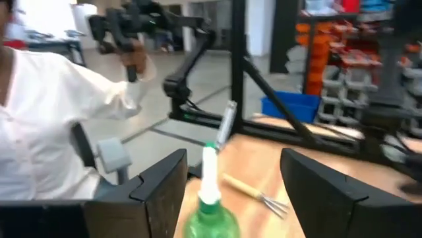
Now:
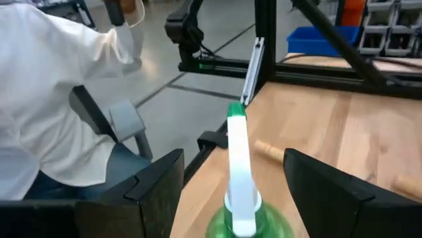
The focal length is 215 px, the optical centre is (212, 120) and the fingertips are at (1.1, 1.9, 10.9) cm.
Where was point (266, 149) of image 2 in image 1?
[231, 180]
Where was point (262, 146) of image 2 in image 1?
[229, 178]
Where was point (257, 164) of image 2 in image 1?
[224, 189]
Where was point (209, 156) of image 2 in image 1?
[189, 184]
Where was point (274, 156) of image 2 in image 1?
[236, 185]
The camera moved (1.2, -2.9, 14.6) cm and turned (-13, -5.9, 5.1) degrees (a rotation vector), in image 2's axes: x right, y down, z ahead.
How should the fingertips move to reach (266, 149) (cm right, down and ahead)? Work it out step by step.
Match in image 1: (231, 180)
Lens distortion: small
Corrected for the turn = (231, 180) rotated by (13, 5.9, -5.1) degrees = (256, 127)
Disparity in y = 127 - 149 = -22 px
Pixels from centre = 127 - 120 = 7 px
Depth = (focal length * move down - pixels from centre * move ahead) / disparity = (215 * (-2.9) - 7 * 14.6) / (-22) = (-623.5 - 102.2) / (-22) = -725.7 / (-22) = 33.0 cm
Right of the camera = (x - centre x) * depth / focal length = (266 - 212) * 33.0 / 215 = 8.3 cm
Down from the camera = (y - centre y) * depth / focal length = (149 - 120) * 33.0 / 215 = 4.5 cm
Offset = (right, down, depth) - fingertips = (8.3, 4.5, 33.0) - (1.1, 1.9, 10.9) = (7.2, 2.6, 22.1) cm
Between the fingers? no
